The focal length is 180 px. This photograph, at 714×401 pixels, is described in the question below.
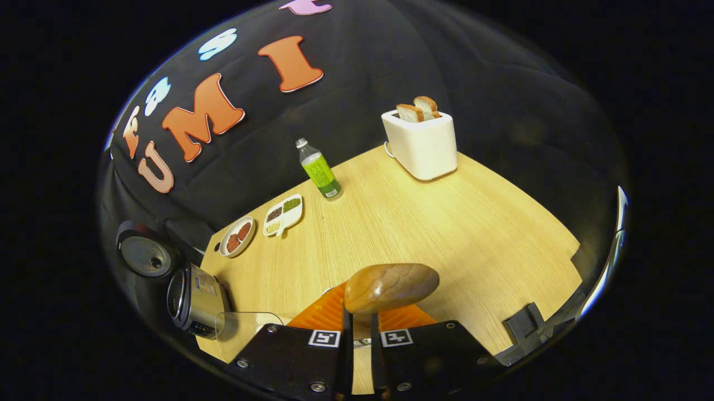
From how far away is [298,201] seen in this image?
1.815ft

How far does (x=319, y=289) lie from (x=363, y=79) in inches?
29.20

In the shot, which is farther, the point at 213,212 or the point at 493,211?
the point at 213,212

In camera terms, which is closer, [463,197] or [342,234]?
[463,197]

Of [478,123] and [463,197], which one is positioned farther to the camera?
[478,123]

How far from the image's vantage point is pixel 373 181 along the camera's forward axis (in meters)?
0.502

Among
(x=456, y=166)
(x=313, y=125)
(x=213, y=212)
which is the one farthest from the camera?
(x=213, y=212)

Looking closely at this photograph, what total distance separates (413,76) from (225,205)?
1060 mm

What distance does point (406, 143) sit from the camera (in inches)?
14.18

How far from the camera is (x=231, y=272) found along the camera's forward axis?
0.438 meters

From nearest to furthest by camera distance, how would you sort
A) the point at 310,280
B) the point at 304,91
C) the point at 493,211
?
the point at 493,211
the point at 310,280
the point at 304,91

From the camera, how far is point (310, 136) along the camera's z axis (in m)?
0.617

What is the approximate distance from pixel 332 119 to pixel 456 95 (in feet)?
1.761

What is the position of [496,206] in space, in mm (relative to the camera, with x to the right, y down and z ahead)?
(270, 6, 274)

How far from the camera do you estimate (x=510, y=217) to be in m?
0.242

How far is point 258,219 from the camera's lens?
62.0 cm

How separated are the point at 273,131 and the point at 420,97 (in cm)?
52.0

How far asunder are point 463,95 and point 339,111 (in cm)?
51.7

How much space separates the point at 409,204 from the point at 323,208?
0.794 feet

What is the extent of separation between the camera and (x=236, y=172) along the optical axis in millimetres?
615

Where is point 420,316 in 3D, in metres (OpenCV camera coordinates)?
(0.038, 0.077, 0.083)

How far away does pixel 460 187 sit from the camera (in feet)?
1.155

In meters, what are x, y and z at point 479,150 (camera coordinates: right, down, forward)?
(0.540, -0.272, 0.629)
